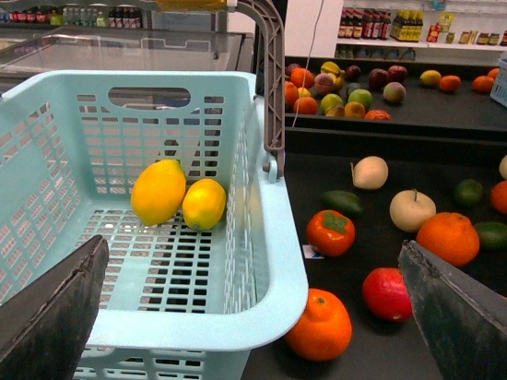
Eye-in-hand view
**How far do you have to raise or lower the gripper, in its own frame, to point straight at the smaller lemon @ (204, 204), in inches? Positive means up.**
-7.6

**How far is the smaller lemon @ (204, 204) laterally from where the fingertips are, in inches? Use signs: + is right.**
-1.1

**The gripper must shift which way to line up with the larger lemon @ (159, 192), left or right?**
left

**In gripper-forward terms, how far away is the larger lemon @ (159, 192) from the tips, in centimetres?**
31.1

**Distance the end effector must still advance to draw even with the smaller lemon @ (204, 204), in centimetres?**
30.1

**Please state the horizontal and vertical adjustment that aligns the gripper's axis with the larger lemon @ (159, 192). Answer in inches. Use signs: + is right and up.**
(-3.4, -7.1)

